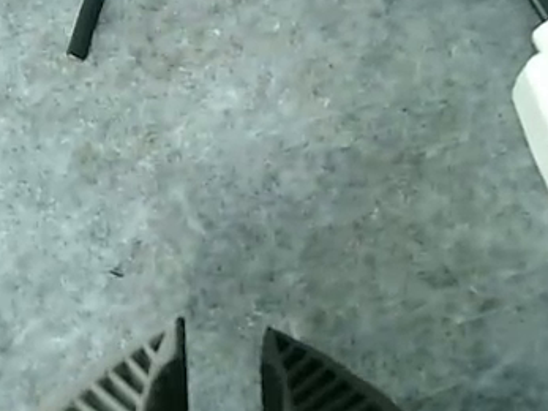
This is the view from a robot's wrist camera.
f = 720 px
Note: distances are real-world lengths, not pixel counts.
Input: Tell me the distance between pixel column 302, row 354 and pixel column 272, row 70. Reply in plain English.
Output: Somewhere around 0.07m.
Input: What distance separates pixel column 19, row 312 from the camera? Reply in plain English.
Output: Approximately 0.15m.
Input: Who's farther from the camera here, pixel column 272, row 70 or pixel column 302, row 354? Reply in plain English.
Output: Pixel column 272, row 70, it's more distant.
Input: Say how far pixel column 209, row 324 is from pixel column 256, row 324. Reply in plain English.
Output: Best guess: 0.01m.
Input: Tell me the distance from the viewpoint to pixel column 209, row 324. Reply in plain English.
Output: Close to 0.15m.
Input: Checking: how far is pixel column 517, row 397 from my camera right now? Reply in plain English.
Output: Maybe 0.14m.
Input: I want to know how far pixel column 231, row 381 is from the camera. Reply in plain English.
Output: 0.15m, roughly.
